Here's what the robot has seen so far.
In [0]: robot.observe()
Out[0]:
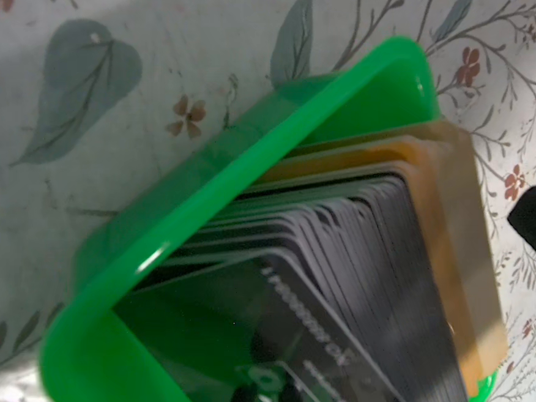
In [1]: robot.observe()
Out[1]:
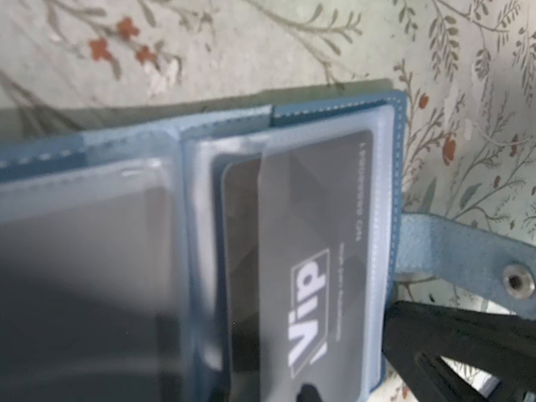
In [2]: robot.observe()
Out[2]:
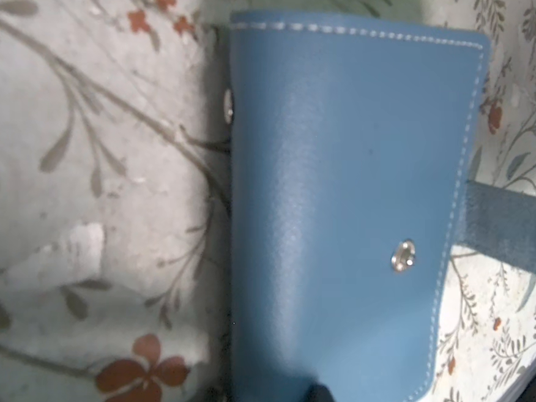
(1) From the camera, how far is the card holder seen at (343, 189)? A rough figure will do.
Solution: about 8 cm
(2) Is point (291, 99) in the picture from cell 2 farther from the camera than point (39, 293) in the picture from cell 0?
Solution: no
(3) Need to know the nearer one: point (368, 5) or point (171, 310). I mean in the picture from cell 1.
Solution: point (171, 310)
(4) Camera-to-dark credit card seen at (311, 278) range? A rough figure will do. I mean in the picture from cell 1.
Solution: about 11 cm
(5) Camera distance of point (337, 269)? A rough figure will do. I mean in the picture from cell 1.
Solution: about 12 cm
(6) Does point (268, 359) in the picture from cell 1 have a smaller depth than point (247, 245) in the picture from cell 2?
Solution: no
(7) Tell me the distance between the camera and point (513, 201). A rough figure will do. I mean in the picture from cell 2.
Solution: about 12 cm
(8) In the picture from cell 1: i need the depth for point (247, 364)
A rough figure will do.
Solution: about 10 cm
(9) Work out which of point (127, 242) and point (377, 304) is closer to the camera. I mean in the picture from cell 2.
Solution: point (127, 242)
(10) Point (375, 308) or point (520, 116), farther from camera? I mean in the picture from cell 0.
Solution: point (520, 116)
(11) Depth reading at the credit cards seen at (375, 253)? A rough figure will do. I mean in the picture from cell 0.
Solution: about 9 cm
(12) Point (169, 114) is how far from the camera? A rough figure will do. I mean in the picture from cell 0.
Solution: about 10 cm
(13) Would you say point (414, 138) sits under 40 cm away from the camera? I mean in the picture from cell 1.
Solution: yes
